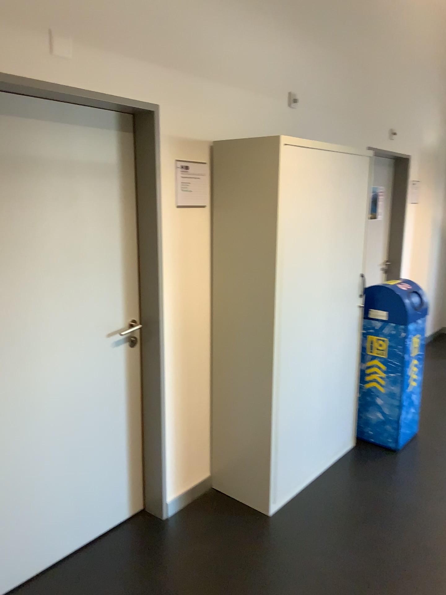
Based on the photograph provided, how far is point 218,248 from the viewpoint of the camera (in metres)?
2.54

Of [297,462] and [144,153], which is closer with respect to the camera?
[144,153]

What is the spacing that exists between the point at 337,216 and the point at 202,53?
1096 mm

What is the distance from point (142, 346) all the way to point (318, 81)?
2071 millimetres

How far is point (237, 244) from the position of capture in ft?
8.04

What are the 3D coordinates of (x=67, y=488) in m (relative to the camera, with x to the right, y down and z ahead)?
(-0.70, 0.89, 2.22)

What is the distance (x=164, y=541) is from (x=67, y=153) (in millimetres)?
1828

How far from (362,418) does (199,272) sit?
5.06 feet

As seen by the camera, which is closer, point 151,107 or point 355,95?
point 151,107

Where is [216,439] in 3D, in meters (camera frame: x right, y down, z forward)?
(-0.03, 0.82, 2.75)

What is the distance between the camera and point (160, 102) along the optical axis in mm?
2191

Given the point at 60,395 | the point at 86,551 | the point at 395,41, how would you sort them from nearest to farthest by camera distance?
the point at 60,395
the point at 86,551
the point at 395,41

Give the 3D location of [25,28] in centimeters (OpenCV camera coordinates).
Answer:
(-67, -90, 169)

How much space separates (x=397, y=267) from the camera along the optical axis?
482cm

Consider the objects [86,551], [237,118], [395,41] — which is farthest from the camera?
[395,41]

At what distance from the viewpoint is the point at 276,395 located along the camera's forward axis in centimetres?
245

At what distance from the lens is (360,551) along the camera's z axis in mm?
2293

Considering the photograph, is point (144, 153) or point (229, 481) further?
point (229, 481)

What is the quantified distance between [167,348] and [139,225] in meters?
0.61

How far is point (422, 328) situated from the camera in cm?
334

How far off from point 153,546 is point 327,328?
1448 millimetres

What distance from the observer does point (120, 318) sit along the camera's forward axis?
235 cm

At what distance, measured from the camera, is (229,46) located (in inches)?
99.1
